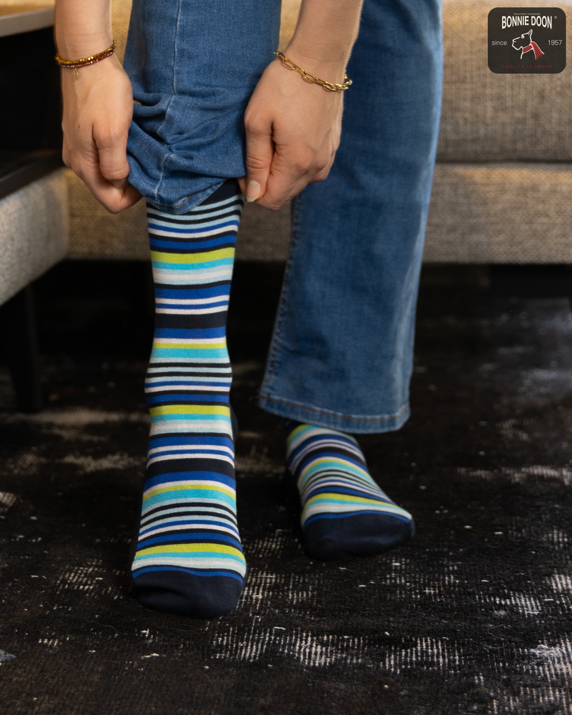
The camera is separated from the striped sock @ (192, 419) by 1.004 meters.
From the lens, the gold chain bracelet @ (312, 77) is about 0.936 meters away.
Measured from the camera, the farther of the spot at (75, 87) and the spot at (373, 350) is the spot at (373, 350).
